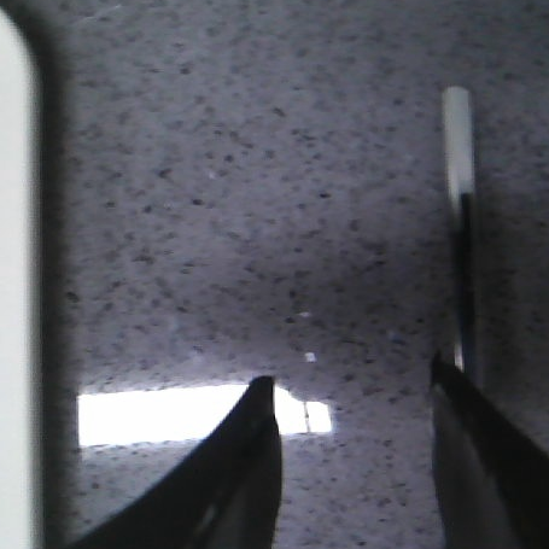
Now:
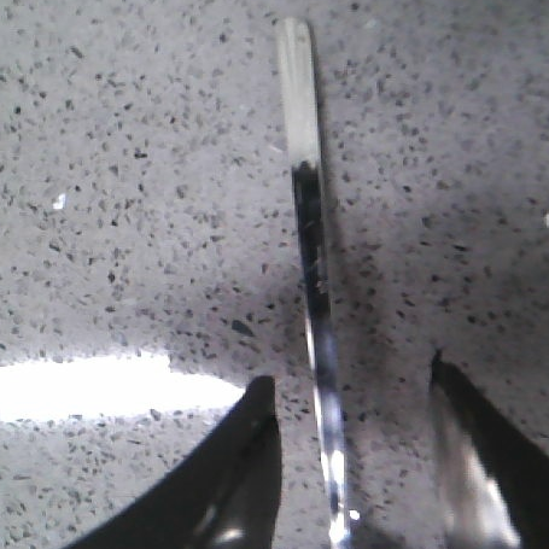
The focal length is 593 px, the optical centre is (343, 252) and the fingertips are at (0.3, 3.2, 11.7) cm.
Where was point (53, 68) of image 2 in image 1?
[260, 124]
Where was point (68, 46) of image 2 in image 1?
[273, 107]
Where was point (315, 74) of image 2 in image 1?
[472, 130]
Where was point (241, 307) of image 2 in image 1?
[396, 320]
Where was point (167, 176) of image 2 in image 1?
[343, 212]
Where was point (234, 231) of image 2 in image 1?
[394, 257]
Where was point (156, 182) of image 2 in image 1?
[334, 217]
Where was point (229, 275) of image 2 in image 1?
[388, 294]
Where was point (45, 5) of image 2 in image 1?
[257, 74]
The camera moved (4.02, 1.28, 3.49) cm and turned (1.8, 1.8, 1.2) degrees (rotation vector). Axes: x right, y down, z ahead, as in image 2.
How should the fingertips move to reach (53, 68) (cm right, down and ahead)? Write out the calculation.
Same point in image 1: (260, 124)
Lens distortion: small
With the camera's turn undone = (260, 124) rotated by (-1.8, -1.8, -1.2) degrees = (239, 145)
Shift in x = 239 − 53 = 186 px
Pixels from centre = 239 − 343 = -104 px
Depth = (focal length × move right − pixels from centre × move ahead) / shift = (593 × 4.02 − (-104) × 3.49) / 186 = (2383.86 − (-362.96)) / 186 = 2746.82 / 186 = 14.8 cm
Right of the camera = (x − centre x) × depth / focal length = (53 − 343) × 14.8 / 593 = -7.2 cm
Down from the camera = (y − centre y) × depth / focal length = (68 − 252) × 14.8 / 593 = -4.6 cm
From the fingertips = (right, down, depth) − fingertips = (-7.2, -4.6, 14.8) − (0.3, 3.2, 11.7) = (-7.5, -7.8, 3.1) cm
Would closing now pinch that exact spot? no
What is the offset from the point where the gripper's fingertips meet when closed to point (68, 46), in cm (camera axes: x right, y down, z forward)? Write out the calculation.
Same point in image 1: (273, 107)
Lens distortion: small
With the camera's turn undone = (273, 107) rotated by (-1.8, -1.8, -1.2) degrees = (252, 128)
Shift in x = 252 − 68 = 184 px
Pixels from centre = 252 − 343 = -91 px
Depth = (focal length × move right − pixels from centre × move ahead) / shift = (593 × 4.02 − (-91) × 3.49) / 184 = (2383.86 − (-317.59)) / 184 = 2701.45 / 184 = 14.7 cm
Right of the camera = (x − centre x) × depth / focal length = (68 − 343) × 14.7 / 593 = -6.8 cm
Down from the camera = (y − centre y) × depth / focal length = (46 − 252) × 14.7 / 593 = -5.1 cm
From the fingertips = (right, down, depth) − fingertips = (-6.8, -5.1, 14.7) − (0.3, 3.2, 11.7) = (-7.1, -8.3, 3.0) cm
Would closing now pinch that exact spot? no
